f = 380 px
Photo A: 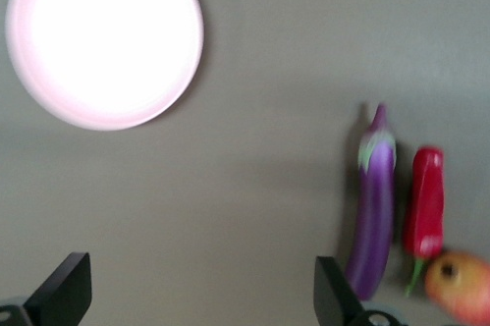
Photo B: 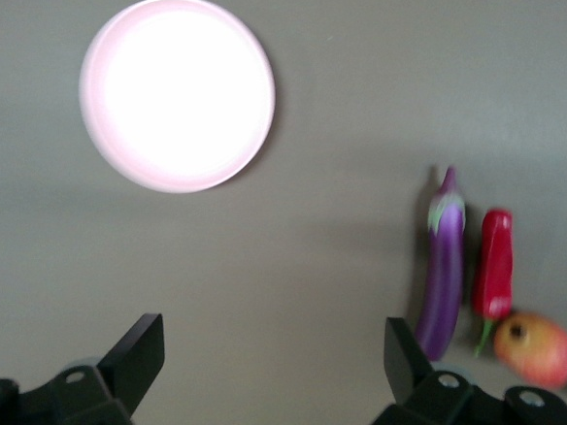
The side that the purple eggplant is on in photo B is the right.
